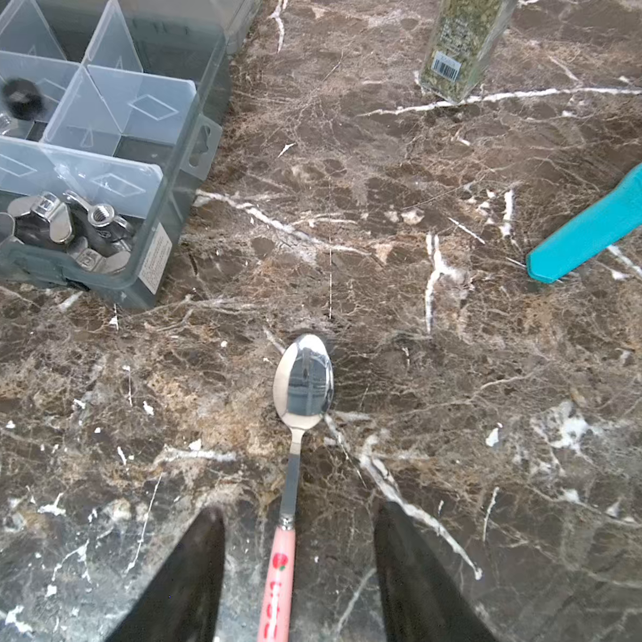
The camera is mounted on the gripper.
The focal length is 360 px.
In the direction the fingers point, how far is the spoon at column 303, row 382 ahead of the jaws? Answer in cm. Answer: 10.4 cm
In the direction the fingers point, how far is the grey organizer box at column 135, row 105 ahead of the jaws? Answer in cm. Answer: 22.7 cm
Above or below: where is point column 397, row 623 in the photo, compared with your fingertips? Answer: below
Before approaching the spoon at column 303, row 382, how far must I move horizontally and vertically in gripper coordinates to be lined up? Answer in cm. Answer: right: 0.3 cm / down: 3.4 cm
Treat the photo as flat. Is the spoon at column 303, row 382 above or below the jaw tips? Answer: above
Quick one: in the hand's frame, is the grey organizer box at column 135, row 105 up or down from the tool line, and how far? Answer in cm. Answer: up: 9.8 cm
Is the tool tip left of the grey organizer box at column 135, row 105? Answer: no
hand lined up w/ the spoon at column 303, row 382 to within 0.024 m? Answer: no
